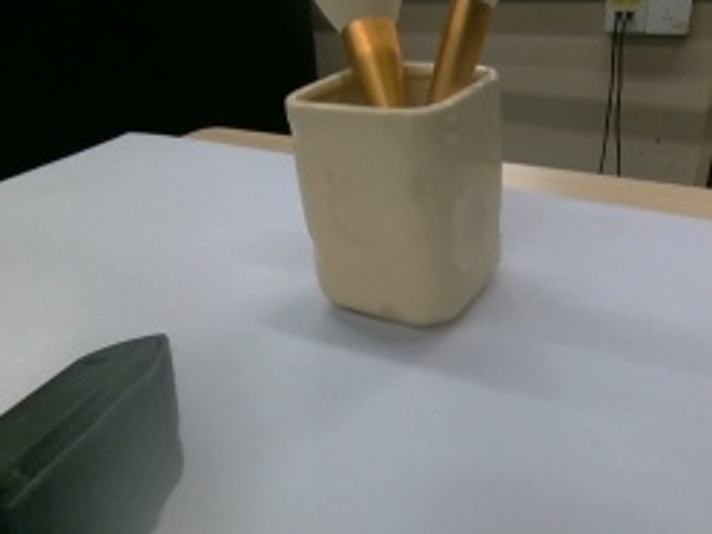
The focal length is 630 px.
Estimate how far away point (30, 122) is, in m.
1.007
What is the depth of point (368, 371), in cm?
28.5
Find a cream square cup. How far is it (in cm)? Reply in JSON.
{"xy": [397, 165], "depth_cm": 25.7}
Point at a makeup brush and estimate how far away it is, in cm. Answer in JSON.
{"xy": [360, 7], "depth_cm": 29.5}
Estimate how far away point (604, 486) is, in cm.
22.0
